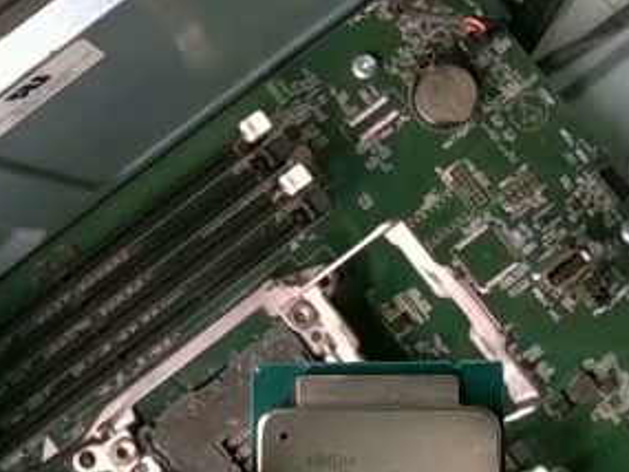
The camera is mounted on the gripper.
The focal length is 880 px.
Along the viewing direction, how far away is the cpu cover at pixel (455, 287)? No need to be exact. 28 cm
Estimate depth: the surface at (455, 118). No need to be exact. 28 cm
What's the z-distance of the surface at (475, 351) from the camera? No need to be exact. 28 cm
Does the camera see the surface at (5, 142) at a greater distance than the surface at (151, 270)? Nope
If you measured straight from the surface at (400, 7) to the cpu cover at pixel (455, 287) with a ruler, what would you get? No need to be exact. 9 cm
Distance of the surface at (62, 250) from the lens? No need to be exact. 28 cm
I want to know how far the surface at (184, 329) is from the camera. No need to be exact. 28 cm
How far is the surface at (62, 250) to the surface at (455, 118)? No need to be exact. 13 cm
